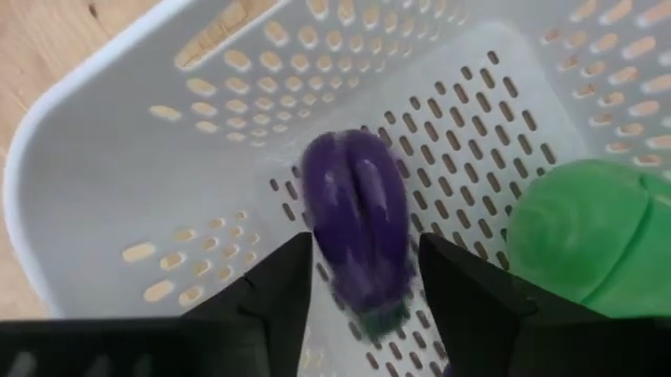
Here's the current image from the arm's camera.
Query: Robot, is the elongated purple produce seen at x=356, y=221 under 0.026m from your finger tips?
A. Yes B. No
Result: A.
